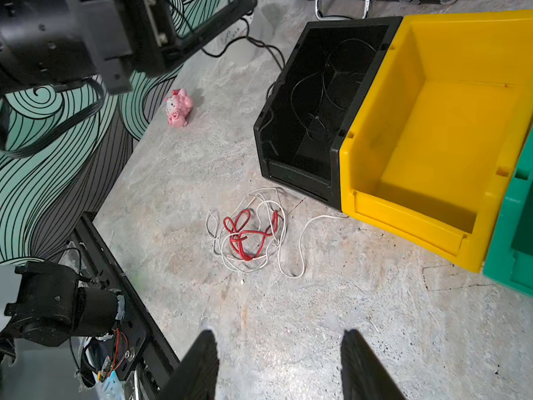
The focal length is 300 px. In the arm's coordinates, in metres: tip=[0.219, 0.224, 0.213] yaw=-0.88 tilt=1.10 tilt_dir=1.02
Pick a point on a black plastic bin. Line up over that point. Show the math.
Black plastic bin: pixel (313, 104)
Going straight down, the gripper lands at: (409, 355)
Gap right in the picture ≈ -0.054 m
Gap up in the picture ≈ 0.269 m
Picture right, in the arm's axes = (cos(yaw), sin(yaw)) = (cos(-0.88), sin(-0.88)) = (0.637, -0.771)
Picture up, in the arm's axes = (-sin(yaw), cos(yaw)) = (0.771, 0.637)
Move = gap right * picture right + gap up * picture up = -0.054 * (0.637, -0.771) + 0.269 * (0.771, 0.637) = (0.173, 0.213) m
Goal = tip + move = (0.219, 0.224) + (0.173, 0.213) = (0.392, 0.437) m
Length of the move = sqrt(0.173^2 + 0.213^2) = 0.274 m
Already lined up (within 0.02 m)? 0.274 >= 0.02, so no
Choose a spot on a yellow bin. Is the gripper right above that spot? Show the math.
Yellow bin: pixel (433, 143)
Going straight down, the gripper lands at: (409, 355)
Gap right in the picture ≈ 0.064 m
Gap up in the picture ≈ 0.170 m
Picture right, in the arm's axes = (cos(yaw), sin(yaw)) = (cos(-0.88), sin(-0.88)) = (0.637, -0.771)
Picture up, in the arm's axes = (-sin(yaw), cos(yaw)) = (0.771, 0.637)
Move = gap right * picture right + gap up * picture up = 0.064 * (0.637, -0.771) + 0.170 * (0.771, 0.637) = (0.172, 0.059) m
Goal = tip + move = (0.219, 0.224) + (0.172, 0.059) = (0.391, 0.283) m
Length of the move = sqrt(0.172^2 + 0.059^2) = 0.182 m
Lined up (within 0.02 m)? 0.182 >= 0.02, so no
